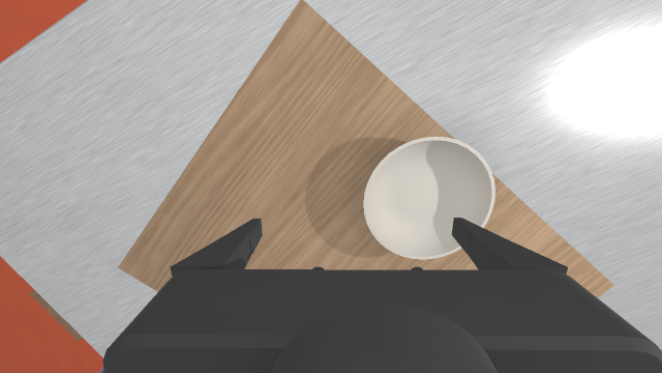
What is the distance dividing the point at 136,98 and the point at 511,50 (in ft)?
1.06

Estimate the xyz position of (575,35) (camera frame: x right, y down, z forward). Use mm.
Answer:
(202, -124, 240)

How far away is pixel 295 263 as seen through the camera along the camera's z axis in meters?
0.31

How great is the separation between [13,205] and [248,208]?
0.23 m

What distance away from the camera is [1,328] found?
1.44m

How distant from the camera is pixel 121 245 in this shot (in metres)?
0.30

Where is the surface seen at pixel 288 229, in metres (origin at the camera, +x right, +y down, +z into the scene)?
(-0.043, 0.043, 0.295)

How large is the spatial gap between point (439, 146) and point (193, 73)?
22.1 centimetres

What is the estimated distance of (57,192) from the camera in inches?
11.15

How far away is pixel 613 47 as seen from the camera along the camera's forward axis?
0.24m

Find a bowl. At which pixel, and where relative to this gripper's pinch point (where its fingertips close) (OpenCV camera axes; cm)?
[427, 196], offset (7.9, -1.2, 11.9)

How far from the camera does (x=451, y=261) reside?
0.31m

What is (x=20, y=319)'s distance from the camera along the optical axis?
4.669 feet

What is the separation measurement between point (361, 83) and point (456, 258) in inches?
7.96

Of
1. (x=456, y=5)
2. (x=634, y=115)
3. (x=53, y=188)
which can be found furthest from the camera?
(x=53, y=188)

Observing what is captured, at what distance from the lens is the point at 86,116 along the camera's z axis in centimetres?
26.1

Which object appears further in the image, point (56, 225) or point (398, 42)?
point (56, 225)

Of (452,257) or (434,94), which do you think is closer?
(434,94)
